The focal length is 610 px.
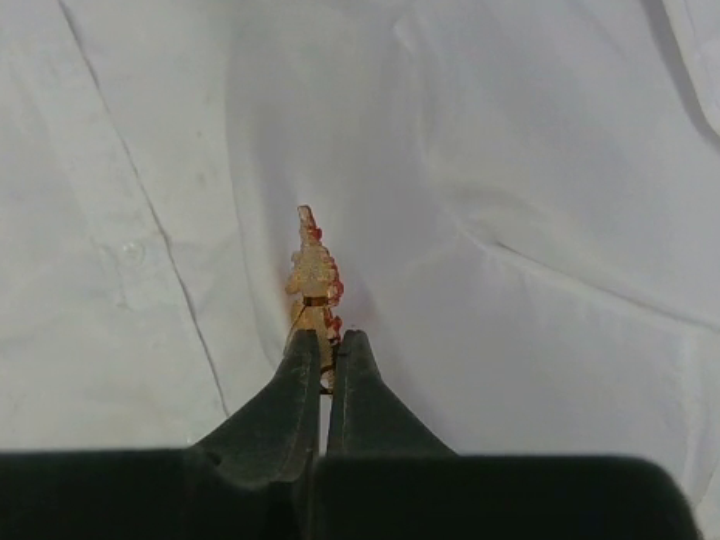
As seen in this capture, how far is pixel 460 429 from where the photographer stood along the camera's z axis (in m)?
0.24

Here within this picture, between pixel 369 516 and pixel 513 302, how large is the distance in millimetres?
216

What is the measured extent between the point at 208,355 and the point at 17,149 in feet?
0.43

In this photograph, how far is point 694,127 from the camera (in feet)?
0.77

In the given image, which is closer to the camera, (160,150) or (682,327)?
(682,327)

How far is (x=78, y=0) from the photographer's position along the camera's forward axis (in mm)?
270

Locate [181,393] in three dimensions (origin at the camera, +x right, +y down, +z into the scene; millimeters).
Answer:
(-75, 52, 256)

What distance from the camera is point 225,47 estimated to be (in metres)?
0.26

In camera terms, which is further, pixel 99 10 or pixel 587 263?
pixel 99 10

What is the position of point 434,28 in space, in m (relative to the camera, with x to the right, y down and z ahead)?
(0.030, -0.097, 0.243)

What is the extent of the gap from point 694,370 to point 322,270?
0.17m

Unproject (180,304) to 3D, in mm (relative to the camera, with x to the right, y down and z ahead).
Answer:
(-79, 15, 267)

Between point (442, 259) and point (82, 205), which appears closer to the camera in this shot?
point (442, 259)

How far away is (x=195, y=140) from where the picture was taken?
0.877 ft

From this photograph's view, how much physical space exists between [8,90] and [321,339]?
23.1cm

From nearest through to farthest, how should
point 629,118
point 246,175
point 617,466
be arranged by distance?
point 617,466 → point 629,118 → point 246,175

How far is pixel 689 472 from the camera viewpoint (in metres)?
0.25

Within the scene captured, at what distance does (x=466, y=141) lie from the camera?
9.31 inches

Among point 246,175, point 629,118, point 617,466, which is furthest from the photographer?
point 246,175

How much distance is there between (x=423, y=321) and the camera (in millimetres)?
245

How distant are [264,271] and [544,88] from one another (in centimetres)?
13.4

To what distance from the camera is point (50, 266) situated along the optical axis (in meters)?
0.27

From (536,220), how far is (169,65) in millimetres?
171
